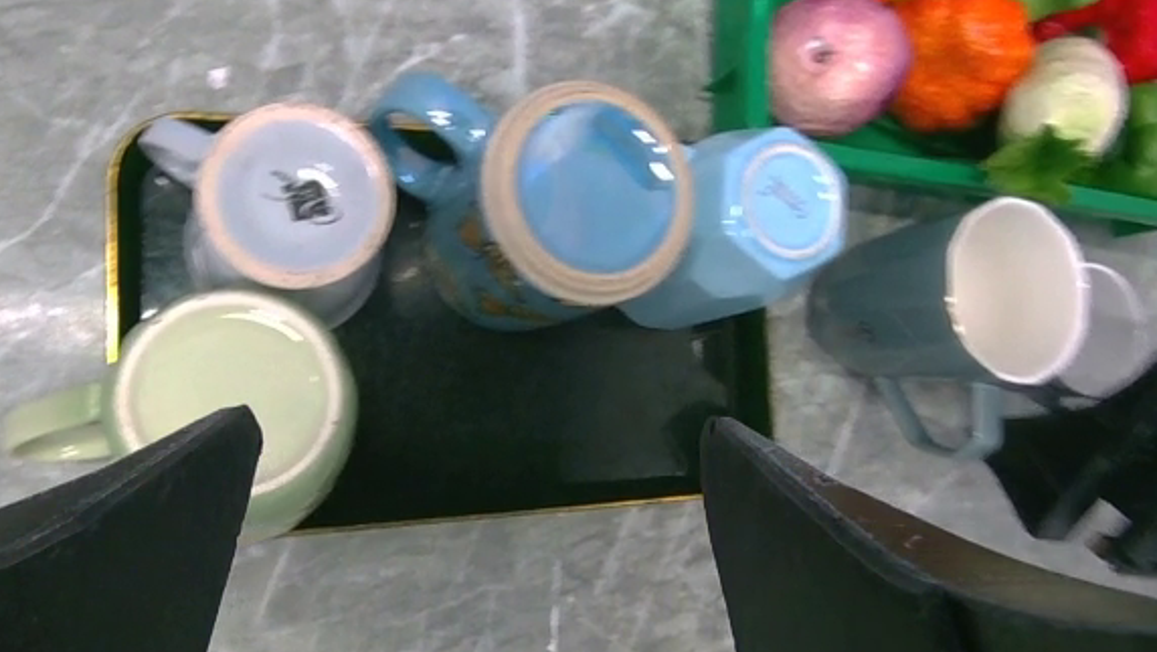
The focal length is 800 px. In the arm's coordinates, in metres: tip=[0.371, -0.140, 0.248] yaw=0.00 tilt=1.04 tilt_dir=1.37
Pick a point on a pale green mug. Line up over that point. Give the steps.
Pale green mug: pixel (223, 349)
Spot straight below the gripper: (366, 430)
Offset right in the picture ≈ -0.050 m
Offset up in the picture ≈ 0.026 m
Picture right, in the arm's axes = (cos(yaw), sin(yaw)) = (cos(0.00), sin(0.00)) = (1.000, 0.000)
Picture up, in the arm's axes = (-sin(yaw), cos(yaw)) = (0.000, 1.000)
Move = offset right · picture right + offset up · picture up = -0.050 · (1.000, 0.000) + 0.026 · (0.000, 1.000) = (-0.050, 0.026) m
Goal = tip + move = (0.371, -0.140) + (-0.050, 0.026) = (0.321, -0.114) m
Distance to move = √((-0.050)² + 0.026²) = 0.056 m
Lined up before moving (within 0.02 m)? 0.056 ≥ 0.02, so no
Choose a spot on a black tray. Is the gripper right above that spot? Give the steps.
Black tray: pixel (575, 416)
Spot straight below the gripper: (366, 430)
Offset right in the picture ≈ 0.118 m
Offset up in the picture ≈ 0.009 m
Picture right, in the arm's axes = (cos(yaw), sin(yaw)) = (cos(0.00), sin(0.00)) = (1.000, 0.000)
Picture up, in the arm's axes = (-sin(yaw), cos(yaw)) = (0.000, 1.000)
Move = offset right · picture right + offset up · picture up = 0.118 · (1.000, 0.000) + 0.009 · (0.000, 1.000) = (0.118, 0.009) m
Goal = tip + move = (0.371, -0.140) + (0.118, 0.009) = (0.489, -0.131) m
Distance to move = √(0.118² + 0.009²) = 0.118 m
Lined up (within 0.02 m)? 0.118 ≥ 0.02, so no
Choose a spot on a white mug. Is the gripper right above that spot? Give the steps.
White mug: pixel (296, 199)
Spot straight below the gripper: (366, 430)
Offset right in the picture ≈ -0.028 m
Offset up in the picture ≈ 0.081 m
Picture right, in the arm's axes = (cos(yaw), sin(yaw)) = (cos(0.00), sin(0.00)) = (1.000, 0.000)
Picture up, in the arm's axes = (-sin(yaw), cos(yaw)) = (0.000, 1.000)
Move = offset right · picture right + offset up · picture up = -0.028 · (1.000, 0.000) + 0.081 · (0.000, 1.000) = (-0.028, 0.081) m
Goal = tip + move = (0.371, -0.140) + (-0.028, 0.081) = (0.343, -0.059) m
Distance to move = √((-0.028)² + 0.081²) = 0.086 m
Lined up (within 0.02 m)? 0.086 ≥ 0.02, so no
